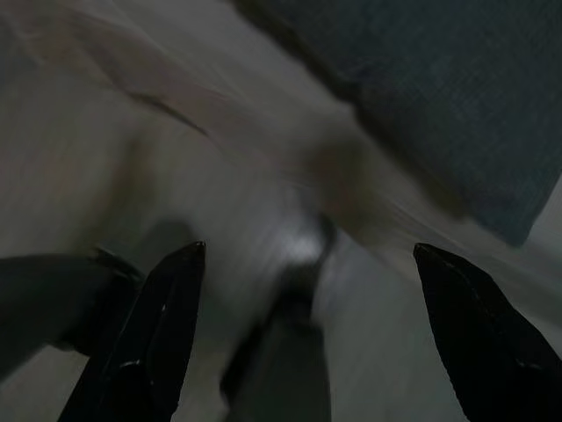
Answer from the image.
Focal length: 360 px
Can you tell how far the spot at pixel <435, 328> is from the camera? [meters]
0.099 meters
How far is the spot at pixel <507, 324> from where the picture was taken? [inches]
2.8 inches
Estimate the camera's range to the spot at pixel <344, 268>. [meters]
0.665 meters
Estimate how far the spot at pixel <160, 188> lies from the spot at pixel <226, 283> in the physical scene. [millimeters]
224 millimeters
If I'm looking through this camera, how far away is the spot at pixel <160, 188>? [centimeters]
69.3 centimeters
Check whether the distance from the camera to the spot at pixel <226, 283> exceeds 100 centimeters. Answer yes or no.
no
